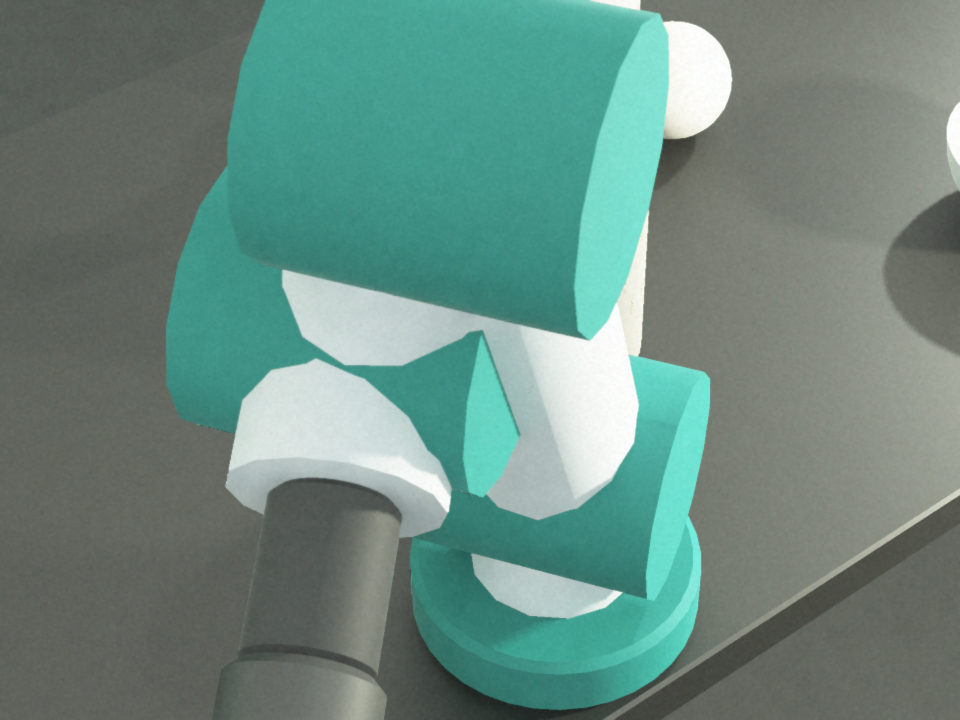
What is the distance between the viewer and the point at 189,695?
0.995 m

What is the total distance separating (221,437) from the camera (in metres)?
1.111

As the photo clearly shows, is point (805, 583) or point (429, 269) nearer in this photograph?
point (429, 269)

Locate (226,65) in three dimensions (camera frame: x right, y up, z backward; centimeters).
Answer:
(-15.9, 18.4, -133.4)

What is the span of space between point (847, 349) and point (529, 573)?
278mm

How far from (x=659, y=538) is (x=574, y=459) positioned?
3.41 inches

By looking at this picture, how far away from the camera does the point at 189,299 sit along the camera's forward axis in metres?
0.755

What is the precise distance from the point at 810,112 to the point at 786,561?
13.93 inches

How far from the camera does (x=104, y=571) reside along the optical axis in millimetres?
1049

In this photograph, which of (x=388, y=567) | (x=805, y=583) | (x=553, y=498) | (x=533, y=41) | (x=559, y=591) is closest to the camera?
(x=533, y=41)

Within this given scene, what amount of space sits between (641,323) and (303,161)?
50.4 centimetres

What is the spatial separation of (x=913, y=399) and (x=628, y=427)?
0.291 meters

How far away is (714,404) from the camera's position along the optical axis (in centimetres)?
112.3

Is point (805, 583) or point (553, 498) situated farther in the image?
point (805, 583)

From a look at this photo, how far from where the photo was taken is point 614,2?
50.12 inches

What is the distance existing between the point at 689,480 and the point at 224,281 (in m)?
0.303

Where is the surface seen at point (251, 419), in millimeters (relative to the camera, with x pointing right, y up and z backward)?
(-80, -21, -752)

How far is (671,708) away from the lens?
1016 mm

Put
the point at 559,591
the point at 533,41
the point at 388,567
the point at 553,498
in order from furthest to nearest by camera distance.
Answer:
the point at 559,591 → the point at 553,498 → the point at 388,567 → the point at 533,41

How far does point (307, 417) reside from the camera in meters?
0.736

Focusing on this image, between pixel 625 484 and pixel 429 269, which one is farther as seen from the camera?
pixel 625 484

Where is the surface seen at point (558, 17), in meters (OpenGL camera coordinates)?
(0.024, 0.104, -0.650)

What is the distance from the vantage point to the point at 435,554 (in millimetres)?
1008
